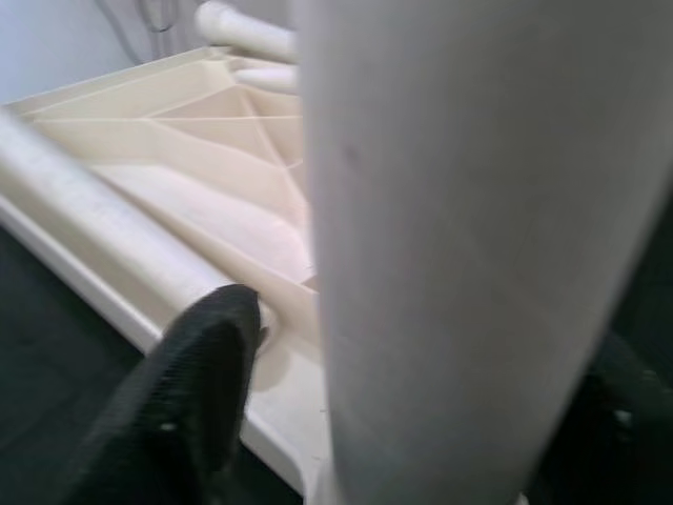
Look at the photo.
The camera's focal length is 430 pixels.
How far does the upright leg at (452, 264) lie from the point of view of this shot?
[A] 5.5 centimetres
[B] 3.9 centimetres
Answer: [A] 5.5 centimetres
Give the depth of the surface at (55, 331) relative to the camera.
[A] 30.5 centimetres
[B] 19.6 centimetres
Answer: [B] 19.6 centimetres
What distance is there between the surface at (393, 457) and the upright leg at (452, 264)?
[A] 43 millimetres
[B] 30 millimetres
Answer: [B] 30 millimetres
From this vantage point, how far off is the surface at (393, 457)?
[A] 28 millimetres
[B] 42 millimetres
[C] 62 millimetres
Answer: [C] 62 millimetres
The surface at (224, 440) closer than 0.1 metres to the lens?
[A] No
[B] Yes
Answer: [B] Yes
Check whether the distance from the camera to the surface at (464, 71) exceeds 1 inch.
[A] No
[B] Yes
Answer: [B] Yes
